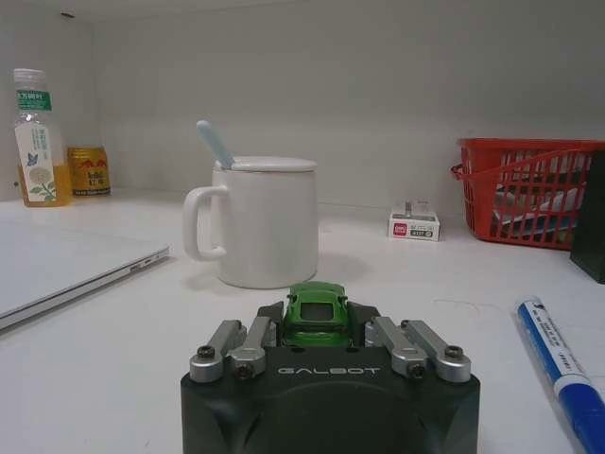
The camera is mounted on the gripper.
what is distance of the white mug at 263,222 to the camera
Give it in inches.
Approximately 10.6 in.
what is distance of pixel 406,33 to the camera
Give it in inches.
Approximately 21.4 in.
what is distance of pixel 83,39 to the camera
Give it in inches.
Approximately 28.2 in.
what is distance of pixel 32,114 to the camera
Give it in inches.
Approximately 21.3 in.
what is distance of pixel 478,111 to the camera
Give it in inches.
Approximately 21.1 in.
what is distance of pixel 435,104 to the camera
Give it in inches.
Approximately 21.7 in.
